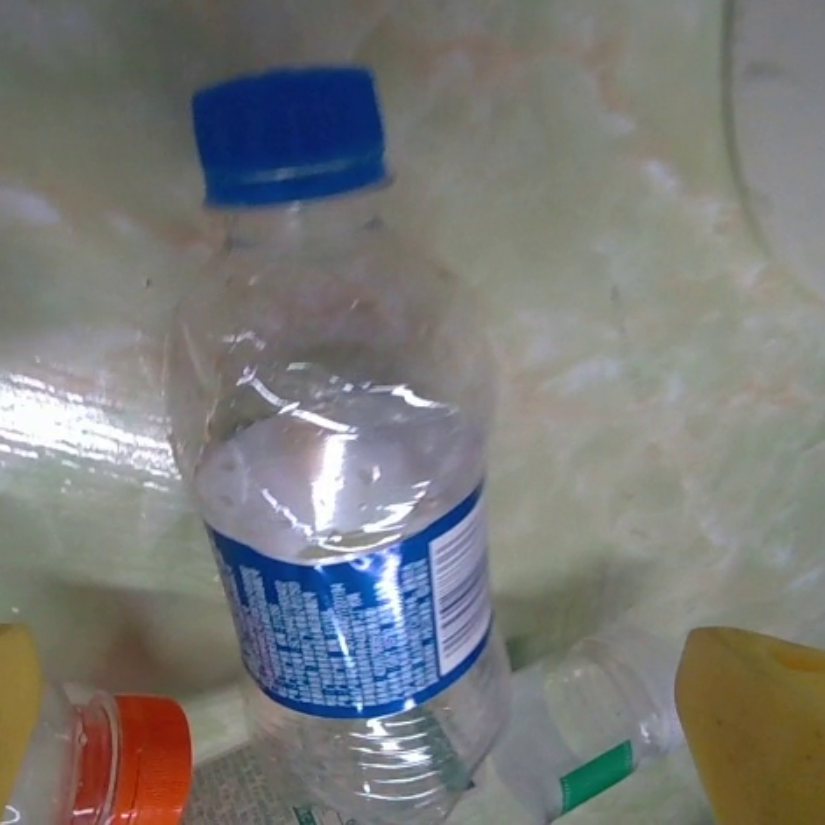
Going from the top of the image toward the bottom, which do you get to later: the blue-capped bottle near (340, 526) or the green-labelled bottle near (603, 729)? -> the green-labelled bottle
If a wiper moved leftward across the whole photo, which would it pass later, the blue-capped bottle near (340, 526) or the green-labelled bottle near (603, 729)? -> the blue-capped bottle
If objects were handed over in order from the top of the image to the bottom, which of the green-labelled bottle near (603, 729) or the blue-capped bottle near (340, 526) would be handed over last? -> the green-labelled bottle
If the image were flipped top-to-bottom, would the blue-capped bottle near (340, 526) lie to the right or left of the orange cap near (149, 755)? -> right
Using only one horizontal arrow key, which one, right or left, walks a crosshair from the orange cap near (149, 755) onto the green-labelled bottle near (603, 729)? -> right
